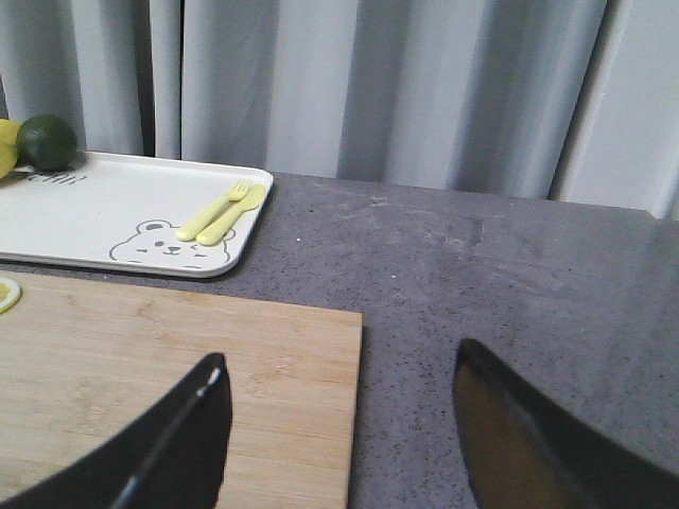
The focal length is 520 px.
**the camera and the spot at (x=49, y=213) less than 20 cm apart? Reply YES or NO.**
NO

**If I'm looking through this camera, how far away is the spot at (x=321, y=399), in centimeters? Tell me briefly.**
The depth of the spot at (x=321, y=399) is 34.6 cm.

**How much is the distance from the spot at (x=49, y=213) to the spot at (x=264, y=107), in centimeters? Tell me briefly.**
Straight-line distance, the spot at (x=49, y=213) to the spot at (x=264, y=107): 32.2 cm.

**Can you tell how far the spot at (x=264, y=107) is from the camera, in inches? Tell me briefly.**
Measured from the camera, the spot at (x=264, y=107) is 29.6 in away.

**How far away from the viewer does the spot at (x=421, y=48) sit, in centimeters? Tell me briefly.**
In camera coordinates, the spot at (x=421, y=48) has a depth of 68.0 cm.

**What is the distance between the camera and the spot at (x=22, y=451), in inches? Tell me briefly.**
Seen from the camera, the spot at (x=22, y=451) lies at a depth of 11.7 in.

